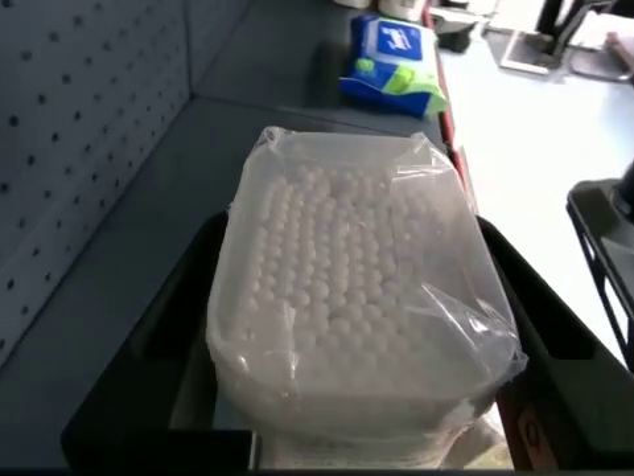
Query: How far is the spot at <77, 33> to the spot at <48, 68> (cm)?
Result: 4.1
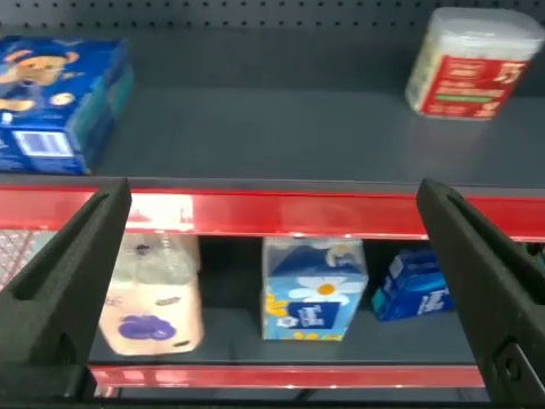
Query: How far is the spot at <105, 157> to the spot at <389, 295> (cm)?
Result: 50.6
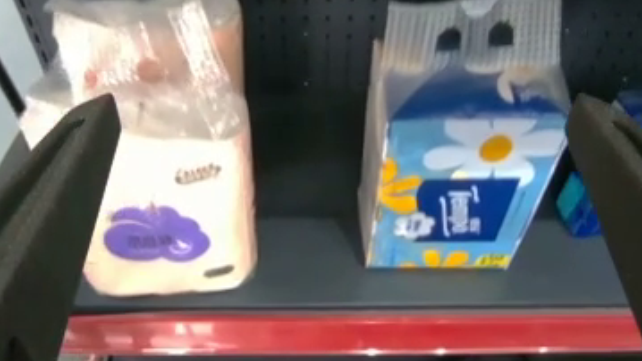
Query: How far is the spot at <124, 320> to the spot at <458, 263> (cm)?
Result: 30.7
